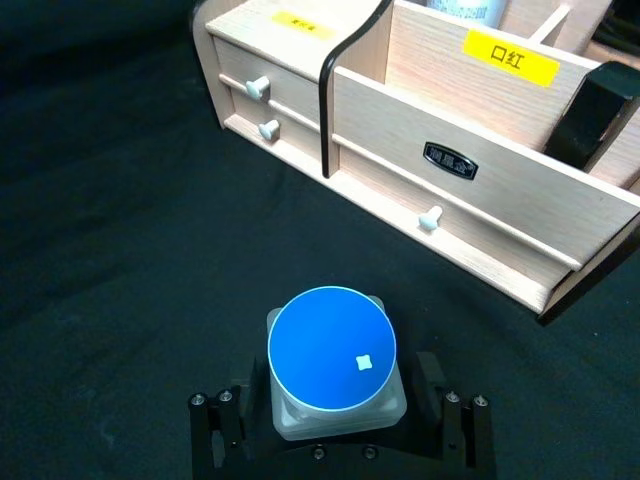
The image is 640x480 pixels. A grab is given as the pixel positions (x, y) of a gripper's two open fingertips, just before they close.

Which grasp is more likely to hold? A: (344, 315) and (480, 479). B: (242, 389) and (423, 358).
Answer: B

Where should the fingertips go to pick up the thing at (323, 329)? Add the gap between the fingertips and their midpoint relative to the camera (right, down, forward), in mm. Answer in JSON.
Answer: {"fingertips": [[250, 368], [423, 367]], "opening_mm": 82, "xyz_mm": [9, 60, 186]}

